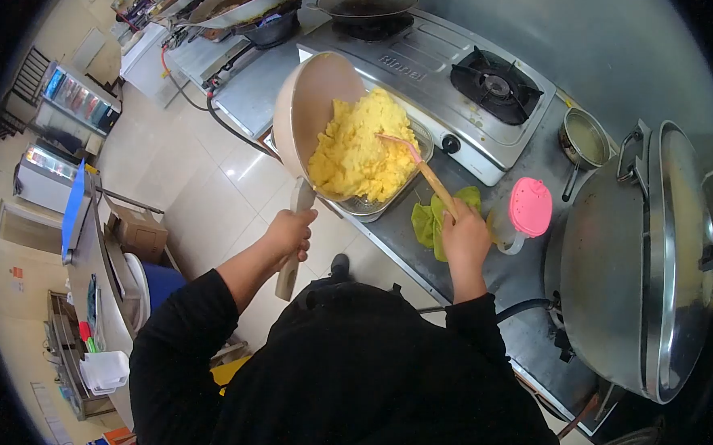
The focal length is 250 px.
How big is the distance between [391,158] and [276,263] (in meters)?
0.36

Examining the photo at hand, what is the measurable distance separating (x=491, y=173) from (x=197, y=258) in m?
1.76

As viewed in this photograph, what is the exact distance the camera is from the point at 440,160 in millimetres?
571

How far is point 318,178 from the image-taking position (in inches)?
20.37

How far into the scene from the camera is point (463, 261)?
357mm

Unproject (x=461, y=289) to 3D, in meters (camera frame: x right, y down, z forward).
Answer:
(0.164, 0.105, 0.357)

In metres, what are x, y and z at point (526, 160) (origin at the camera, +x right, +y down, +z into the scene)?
(0.456, -0.168, 0.539)

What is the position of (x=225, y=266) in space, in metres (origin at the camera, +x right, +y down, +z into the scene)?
(-0.168, 0.056, 0.283)

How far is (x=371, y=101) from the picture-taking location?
0.51 metres

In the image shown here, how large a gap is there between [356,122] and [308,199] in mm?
225

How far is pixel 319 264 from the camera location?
147.2 cm

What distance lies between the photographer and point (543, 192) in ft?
1.17

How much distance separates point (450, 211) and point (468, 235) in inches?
2.88

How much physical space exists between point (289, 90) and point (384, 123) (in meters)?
0.24

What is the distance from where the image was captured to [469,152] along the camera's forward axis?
500mm

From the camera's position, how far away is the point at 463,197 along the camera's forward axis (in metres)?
0.50

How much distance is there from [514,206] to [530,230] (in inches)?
2.08

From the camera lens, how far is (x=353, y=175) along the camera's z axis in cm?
49.8
